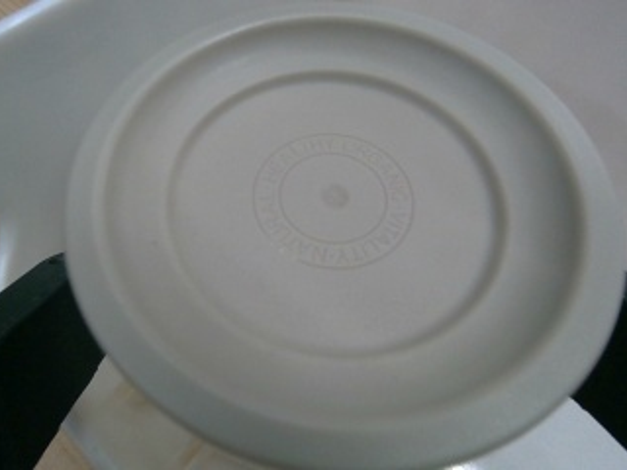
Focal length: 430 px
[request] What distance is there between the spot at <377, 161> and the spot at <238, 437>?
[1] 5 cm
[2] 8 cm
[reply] 1
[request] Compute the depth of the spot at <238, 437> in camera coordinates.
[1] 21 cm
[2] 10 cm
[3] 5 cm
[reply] 3
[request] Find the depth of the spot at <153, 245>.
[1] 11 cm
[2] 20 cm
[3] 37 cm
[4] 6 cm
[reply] 4
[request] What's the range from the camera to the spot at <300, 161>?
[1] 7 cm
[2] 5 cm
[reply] 1
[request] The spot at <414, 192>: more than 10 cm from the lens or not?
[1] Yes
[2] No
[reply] 2
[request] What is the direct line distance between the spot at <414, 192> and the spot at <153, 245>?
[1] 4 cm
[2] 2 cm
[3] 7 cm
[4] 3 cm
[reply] 1
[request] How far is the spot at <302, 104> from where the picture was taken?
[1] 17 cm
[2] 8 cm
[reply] 2
